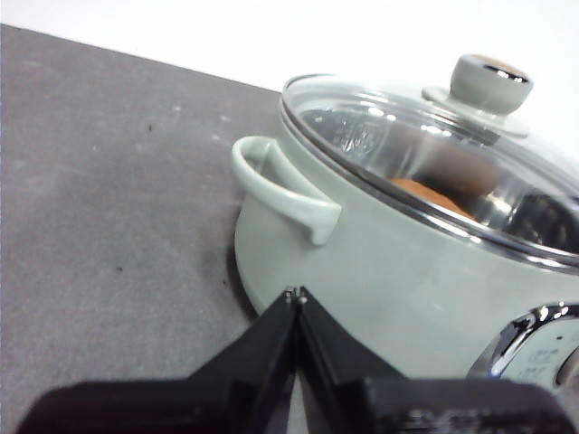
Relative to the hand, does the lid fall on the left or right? right
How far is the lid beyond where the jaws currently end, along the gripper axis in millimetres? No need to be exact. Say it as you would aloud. two hundred eight millimetres
